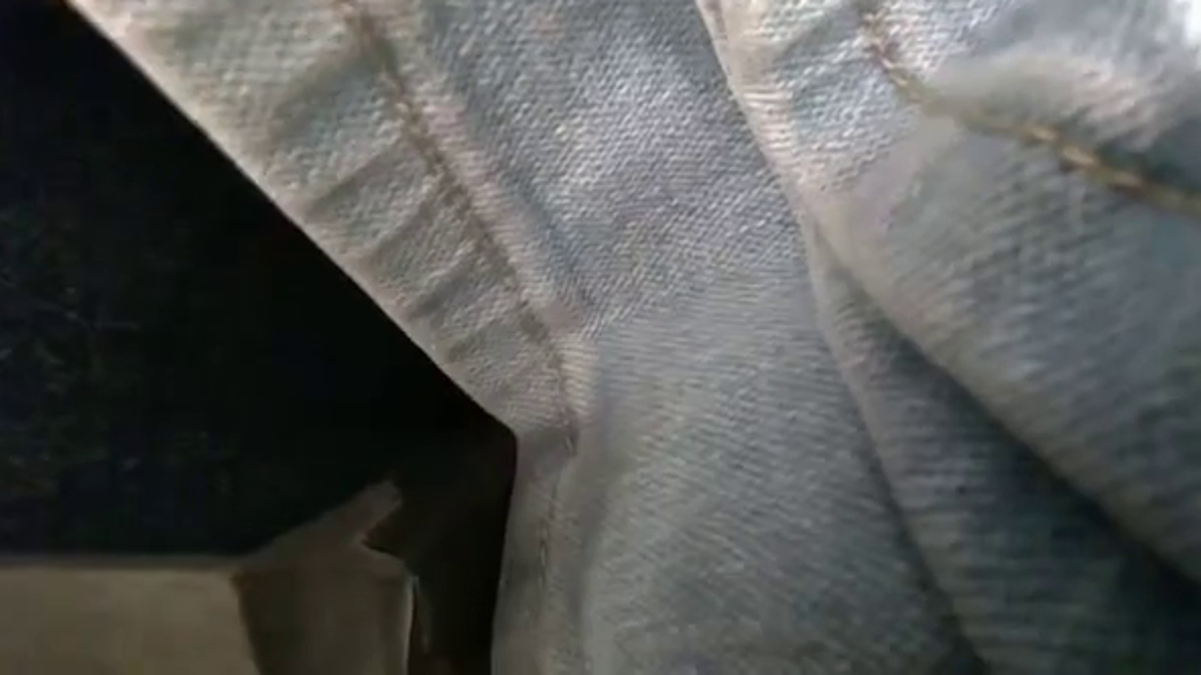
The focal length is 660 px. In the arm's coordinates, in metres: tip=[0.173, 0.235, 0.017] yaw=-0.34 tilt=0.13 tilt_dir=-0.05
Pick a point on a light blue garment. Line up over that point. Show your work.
Light blue garment: at (781, 200)
Spot straight below the gripper: (670, 423)
Gap right in the image ~ 0.010 m
Gap up in the image ~ 0.040 m
Image right, in the arm's axes = (cos(yaw), sin(yaw)) = (cos(-0.34), sin(-0.34)) = (0.943, -0.333)
Image up, in the arm's axes = (-sin(yaw), cos(yaw)) = (0.333, 0.943)
Move = gap right * image right + gap up * image up = 0.010 * (0.943, -0.333) + 0.040 * (0.333, 0.943) = (0.023, 0.034) m
Goal = tip + move = (0.173, 0.235) + (0.023, 0.034) = (0.196, 0.269) m
Length of the move = sqrt(0.023**2 + 0.034**2) = 0.041 m
Already lined up (within 0.02 m)? 0.041 >= 0.02, so no
